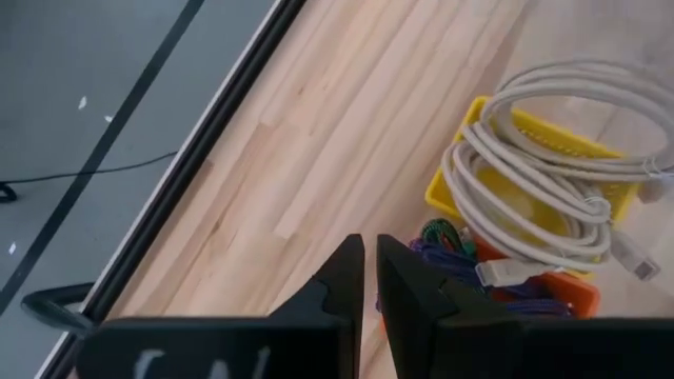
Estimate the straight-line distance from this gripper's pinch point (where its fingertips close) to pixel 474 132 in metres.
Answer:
0.223

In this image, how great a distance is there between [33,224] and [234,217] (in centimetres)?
163.6

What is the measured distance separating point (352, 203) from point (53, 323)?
1.267ft

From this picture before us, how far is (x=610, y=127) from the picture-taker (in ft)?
1.180

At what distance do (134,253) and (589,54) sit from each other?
592 mm

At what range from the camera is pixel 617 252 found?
0.264 m

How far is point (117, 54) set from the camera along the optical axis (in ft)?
5.118

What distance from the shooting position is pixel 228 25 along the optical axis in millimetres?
1486

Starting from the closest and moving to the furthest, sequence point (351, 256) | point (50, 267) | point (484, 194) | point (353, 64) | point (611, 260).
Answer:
1. point (351, 256)
2. point (484, 194)
3. point (611, 260)
4. point (353, 64)
5. point (50, 267)

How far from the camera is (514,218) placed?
0.256m

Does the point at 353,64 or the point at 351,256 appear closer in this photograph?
the point at 351,256

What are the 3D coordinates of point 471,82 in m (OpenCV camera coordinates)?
(0.153, -0.128, 0.395)

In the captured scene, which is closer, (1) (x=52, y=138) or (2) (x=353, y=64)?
(2) (x=353, y=64)

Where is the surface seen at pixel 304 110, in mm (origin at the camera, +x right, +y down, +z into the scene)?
(-44, -104, 429)

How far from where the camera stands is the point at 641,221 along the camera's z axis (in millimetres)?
342

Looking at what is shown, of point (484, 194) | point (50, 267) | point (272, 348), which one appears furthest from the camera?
point (50, 267)

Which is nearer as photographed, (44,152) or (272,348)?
(272,348)

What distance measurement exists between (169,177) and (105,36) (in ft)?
5.327

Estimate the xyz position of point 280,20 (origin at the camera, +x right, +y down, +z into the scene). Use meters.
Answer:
(-0.077, -0.225, 0.442)

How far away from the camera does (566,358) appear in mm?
36

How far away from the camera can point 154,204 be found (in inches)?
16.97

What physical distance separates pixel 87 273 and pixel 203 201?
53.13 inches

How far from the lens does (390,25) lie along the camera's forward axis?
42.4 cm

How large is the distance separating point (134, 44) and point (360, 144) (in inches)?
63.99

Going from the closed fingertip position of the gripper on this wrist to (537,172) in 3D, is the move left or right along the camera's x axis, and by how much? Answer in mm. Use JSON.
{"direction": "right", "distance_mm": 154}

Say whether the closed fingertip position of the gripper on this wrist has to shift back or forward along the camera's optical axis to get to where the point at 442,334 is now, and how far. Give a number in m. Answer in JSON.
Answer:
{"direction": "back", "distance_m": 0.054}

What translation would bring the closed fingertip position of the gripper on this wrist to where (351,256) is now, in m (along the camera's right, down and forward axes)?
(-0.007, -0.003, -0.022)
